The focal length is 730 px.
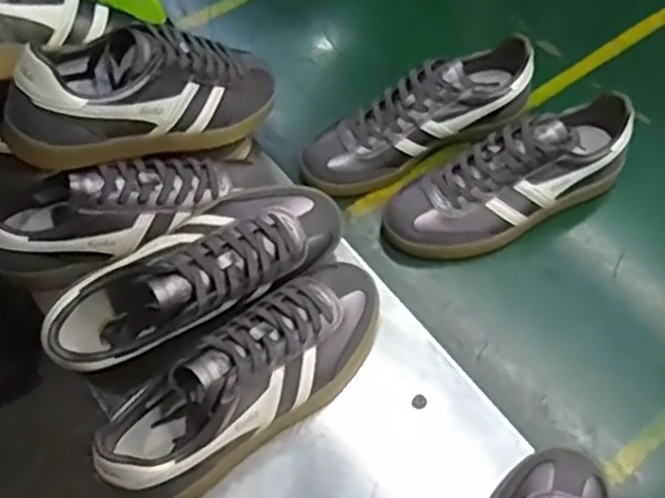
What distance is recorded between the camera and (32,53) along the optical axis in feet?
1.806

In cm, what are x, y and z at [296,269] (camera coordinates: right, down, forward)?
(-3.1, 1.8, 63.8)

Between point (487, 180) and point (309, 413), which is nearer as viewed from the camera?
point (309, 413)

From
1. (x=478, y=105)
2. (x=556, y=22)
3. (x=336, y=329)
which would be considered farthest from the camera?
(x=556, y=22)

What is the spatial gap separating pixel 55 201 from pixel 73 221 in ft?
0.182

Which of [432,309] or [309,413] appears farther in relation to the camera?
[432,309]

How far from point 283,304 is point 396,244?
0.178 meters

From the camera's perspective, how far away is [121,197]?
63.6 cm

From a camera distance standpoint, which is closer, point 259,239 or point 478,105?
point 259,239

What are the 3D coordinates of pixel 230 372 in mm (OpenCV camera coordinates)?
(-75, 92, 544)

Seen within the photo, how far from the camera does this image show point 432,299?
2.297 feet

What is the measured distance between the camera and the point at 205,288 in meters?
0.576

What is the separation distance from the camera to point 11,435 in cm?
138.4

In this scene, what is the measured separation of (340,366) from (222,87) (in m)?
0.279

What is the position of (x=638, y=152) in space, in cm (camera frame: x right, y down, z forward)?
(33.5, -10.5, 78.0)

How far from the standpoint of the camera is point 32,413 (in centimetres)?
138.2

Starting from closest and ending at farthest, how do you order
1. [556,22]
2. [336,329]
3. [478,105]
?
[336,329]
[478,105]
[556,22]

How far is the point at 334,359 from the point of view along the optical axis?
60.8 cm

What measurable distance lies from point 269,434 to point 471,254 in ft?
0.901

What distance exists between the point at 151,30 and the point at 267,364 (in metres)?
0.298

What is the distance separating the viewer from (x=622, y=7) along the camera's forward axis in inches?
47.90

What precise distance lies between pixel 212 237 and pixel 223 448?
6.55 inches

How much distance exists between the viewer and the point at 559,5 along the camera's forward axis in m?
1.327
